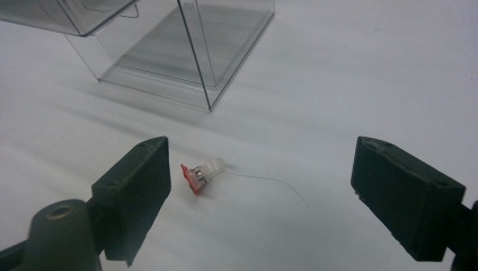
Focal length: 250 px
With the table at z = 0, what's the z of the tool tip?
76 millimetres
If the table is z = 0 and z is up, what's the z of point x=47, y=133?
0 millimetres
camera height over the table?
170 millimetres
